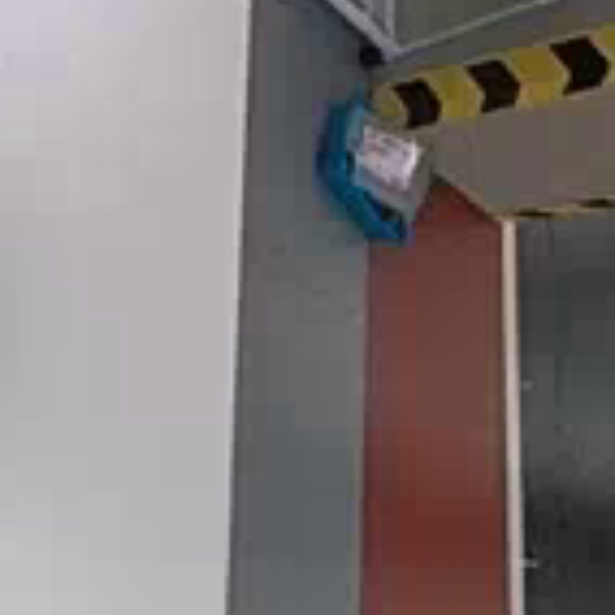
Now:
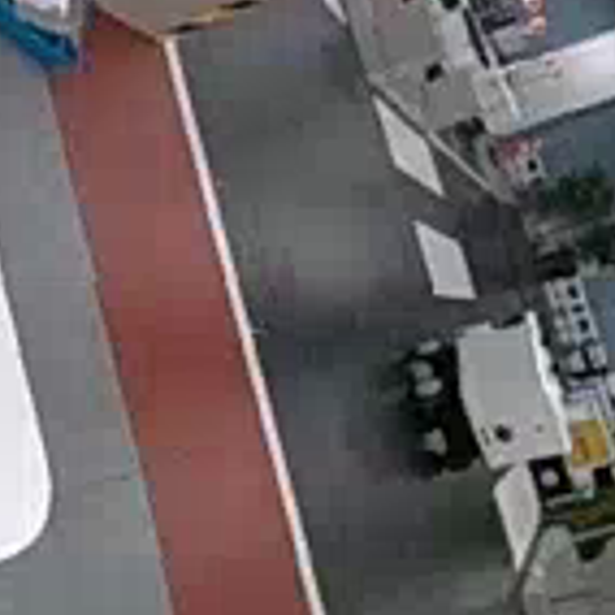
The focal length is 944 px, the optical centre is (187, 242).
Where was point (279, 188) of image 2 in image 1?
[594, 399]
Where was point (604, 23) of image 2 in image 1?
out of view
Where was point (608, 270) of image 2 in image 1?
out of view
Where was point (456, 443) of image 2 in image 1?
out of view
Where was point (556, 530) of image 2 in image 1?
out of view
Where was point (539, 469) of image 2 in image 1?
out of view
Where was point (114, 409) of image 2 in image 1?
out of view
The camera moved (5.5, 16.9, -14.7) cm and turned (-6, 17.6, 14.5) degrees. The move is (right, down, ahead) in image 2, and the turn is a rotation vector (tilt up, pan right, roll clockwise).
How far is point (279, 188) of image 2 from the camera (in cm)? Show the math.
Match in image 1: (594, 399)
Lens distortion: small
With the camera's turn undone = (594, 399) rotated by (6, -17.6, -14.5) degrees = (294, 228)
Parallax in y = 228 − 188 = 40 px
Pixels from centre = 228 − 242 = -14 px
Depth = (focal length × move down − pixels from centre × move ahead) / parallax = (944 × 16.9 − (-14) × (-14.7)) / 40 = (15953.6 − 205.8) / 40 = 15747.8 / 40 = 393.7 cm
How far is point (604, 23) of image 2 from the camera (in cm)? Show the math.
Match in image 1: out of view, so can't triangulate
Depth by eye ≈ 1259.3 cm
